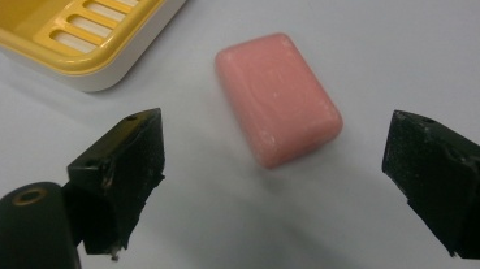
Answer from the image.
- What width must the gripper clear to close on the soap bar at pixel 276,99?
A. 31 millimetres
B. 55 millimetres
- B
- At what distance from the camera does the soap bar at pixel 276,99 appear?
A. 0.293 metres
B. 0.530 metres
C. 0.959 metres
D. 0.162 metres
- D
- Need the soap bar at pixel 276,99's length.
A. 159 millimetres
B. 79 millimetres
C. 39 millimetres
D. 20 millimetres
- B
